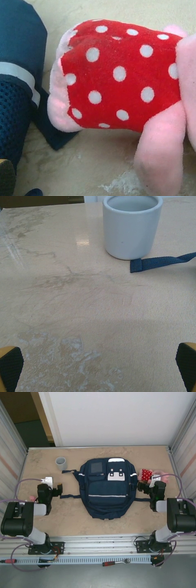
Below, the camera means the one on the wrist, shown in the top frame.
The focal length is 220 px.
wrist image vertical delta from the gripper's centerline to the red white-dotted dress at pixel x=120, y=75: up: 25 millimetres
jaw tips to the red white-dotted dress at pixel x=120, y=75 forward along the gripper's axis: 44 millimetres
